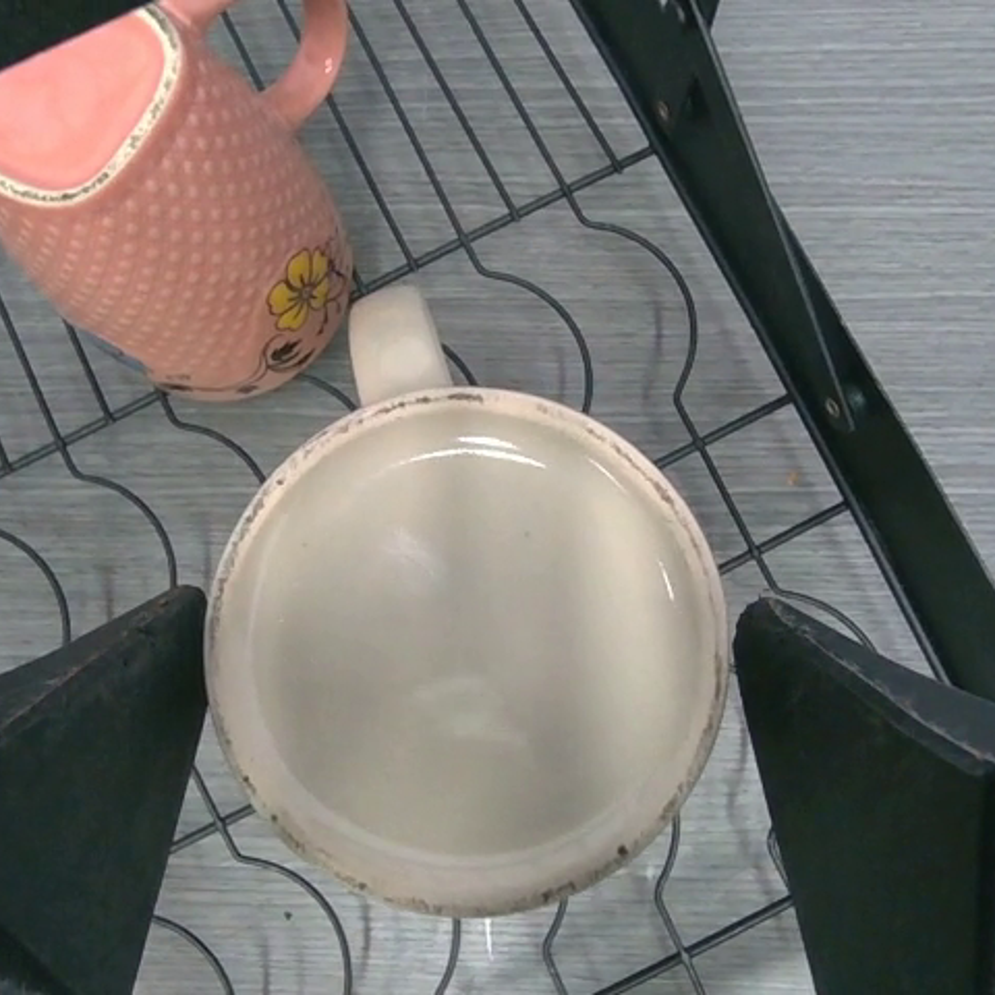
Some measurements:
If you moved straight from the lens to each object at the same pace, which trip, to the handle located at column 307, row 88 or the pink mug, would be quicker? Format: JSON
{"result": "the pink mug"}
For someone standing across from the camera and looking straight back at it, is the handle to the left or right of the pink mug? Format: JSON
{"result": "left"}
Suppose a half-photo thumbnail must exclude the handle. Which half, left or right, should it show? Format: JSON
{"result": "right"}
If the pink mug and the handle swapped places, would the pink mug end up farther from the camera than it is now? Format: JSON
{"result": "yes"}
